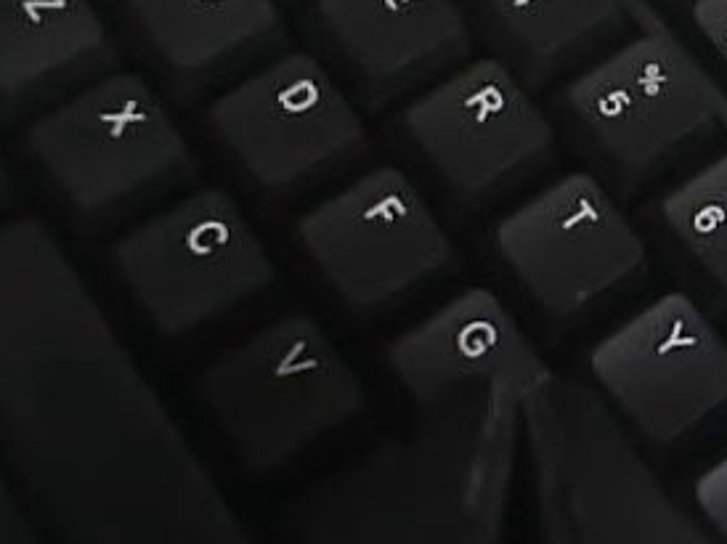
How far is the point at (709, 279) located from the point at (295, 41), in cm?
6.0
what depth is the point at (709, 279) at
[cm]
15.3
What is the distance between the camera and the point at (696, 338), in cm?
15.1
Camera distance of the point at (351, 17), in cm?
16.5
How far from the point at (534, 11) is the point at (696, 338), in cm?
4.7
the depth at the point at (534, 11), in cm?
16.5
